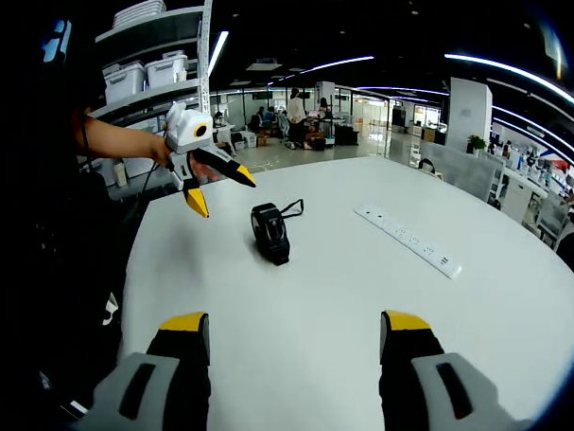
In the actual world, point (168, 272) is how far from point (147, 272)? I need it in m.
0.054 meters.
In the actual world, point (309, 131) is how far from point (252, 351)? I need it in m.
4.859 meters.
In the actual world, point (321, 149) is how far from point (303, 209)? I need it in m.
4.276 meters.
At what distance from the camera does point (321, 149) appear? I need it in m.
4.414 meters.
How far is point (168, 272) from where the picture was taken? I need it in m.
0.324 meters.
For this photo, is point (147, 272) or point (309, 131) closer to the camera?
Point (147, 272).
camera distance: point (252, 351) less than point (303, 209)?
Yes.
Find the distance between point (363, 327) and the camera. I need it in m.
0.221 meters.
